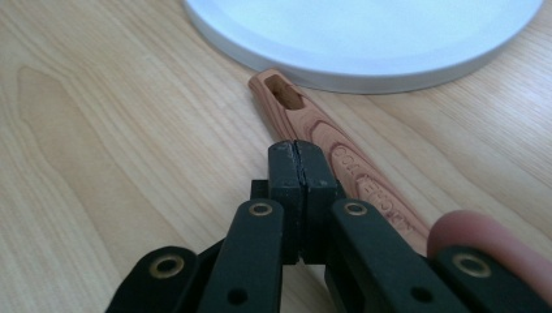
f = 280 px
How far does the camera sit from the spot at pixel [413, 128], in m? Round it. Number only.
0.12
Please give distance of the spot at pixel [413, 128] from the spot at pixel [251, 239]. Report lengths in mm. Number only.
95
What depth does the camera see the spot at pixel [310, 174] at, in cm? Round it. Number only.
8
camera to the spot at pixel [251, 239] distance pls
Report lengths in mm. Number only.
61
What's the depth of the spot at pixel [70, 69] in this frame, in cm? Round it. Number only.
14
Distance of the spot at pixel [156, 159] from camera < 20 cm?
Yes.
